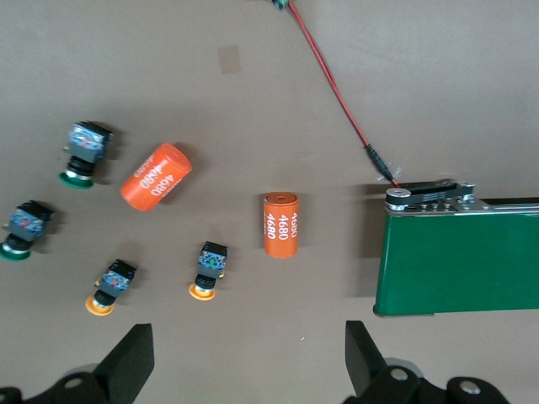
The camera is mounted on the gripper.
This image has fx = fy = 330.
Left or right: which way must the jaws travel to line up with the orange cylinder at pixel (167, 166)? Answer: Left.
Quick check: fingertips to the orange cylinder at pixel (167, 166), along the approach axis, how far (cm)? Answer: 22.9 cm.
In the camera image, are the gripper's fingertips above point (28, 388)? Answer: Yes.
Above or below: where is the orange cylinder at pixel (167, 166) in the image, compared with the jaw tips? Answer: Above.
